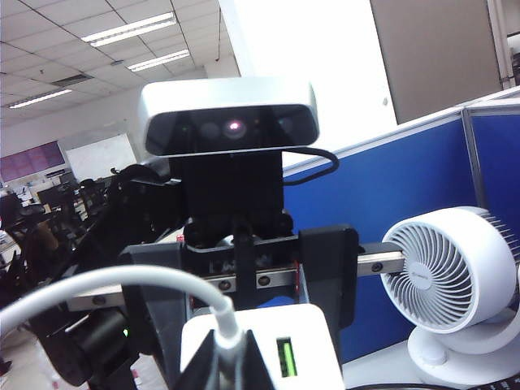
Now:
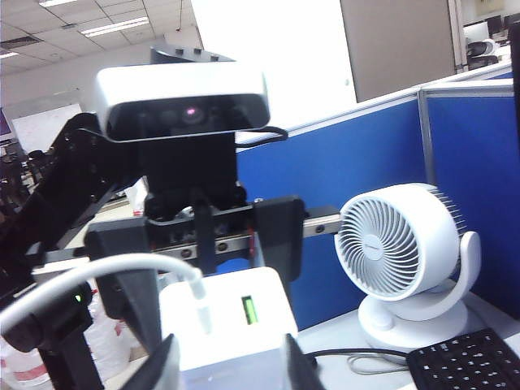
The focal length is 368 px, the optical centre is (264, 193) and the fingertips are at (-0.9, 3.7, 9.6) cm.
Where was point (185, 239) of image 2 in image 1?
[225, 270]
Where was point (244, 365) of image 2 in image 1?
out of view
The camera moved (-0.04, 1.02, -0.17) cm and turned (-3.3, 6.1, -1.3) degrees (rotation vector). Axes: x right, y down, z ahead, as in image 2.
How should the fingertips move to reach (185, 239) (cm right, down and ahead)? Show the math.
In image 1: (225, 270)
Lens distortion: small
With the camera's turn undone = (225, 270) rotated by (3.3, -6.1, 1.3) degrees = (184, 248)
Disparity in y = 248 - 239 = 9 px, too small to triangulate
Depth by eye ≈ 22.4 cm
Right of the camera = (x - centre x) × depth / focal length = (185 - 264) × 22.4 / 368 = -4.8 cm
Down from the camera = (y - centre y) × depth / focal length = (239 - 193) × 22.4 / 368 = 2.8 cm
From the fingertips = (right, down, depth) - fingertips = (-4.8, 2.8, 22.4) - (-0.9, 3.7, 9.6) = (-3.9, -0.9, 12.8) cm
Between the fingers? no
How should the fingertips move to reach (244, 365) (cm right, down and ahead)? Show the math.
In image 1: out of view, so can't triangulate
Depth by eye ≈ 11.3 cm
Right of the camera = (x - centre x) × depth / focal length = (244 - 264) × 11.3 / 368 = -0.6 cm
Down from the camera = (y - centre y) × depth / focal length = (365 - 193) × 11.3 / 368 = 5.3 cm
From the fingertips = (right, down, depth) - fingertips = (-0.6, 5.3, 11.3) - (-0.9, 3.7, 9.6) = (0.3, 1.6, 1.7) cm
Between the fingers? no
